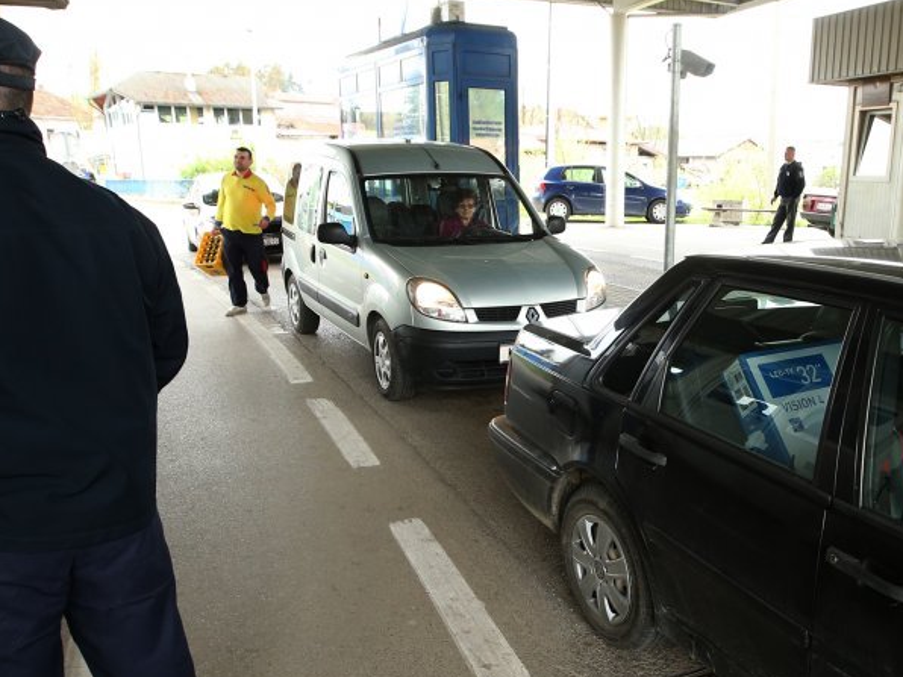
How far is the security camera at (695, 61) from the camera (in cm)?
555.9
